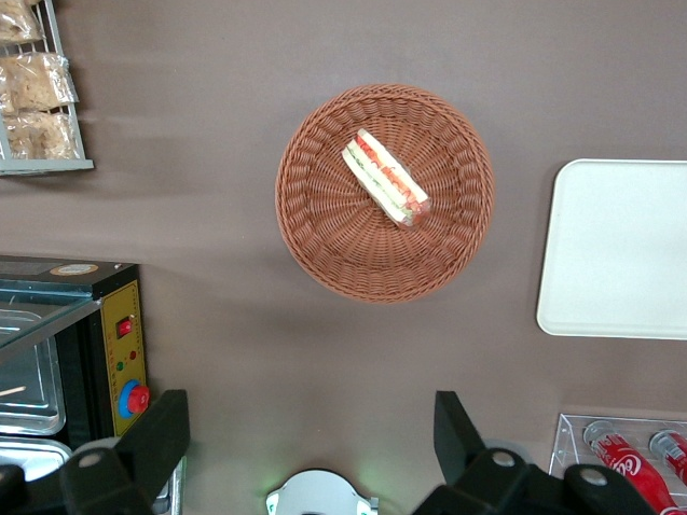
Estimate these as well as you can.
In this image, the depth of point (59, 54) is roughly 0.575 m.
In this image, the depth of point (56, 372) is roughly 0.578 m.
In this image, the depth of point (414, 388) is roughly 0.688 m.
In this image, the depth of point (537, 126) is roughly 0.580 m.
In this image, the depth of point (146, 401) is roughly 0.667 m.
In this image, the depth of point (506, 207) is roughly 0.609 m.
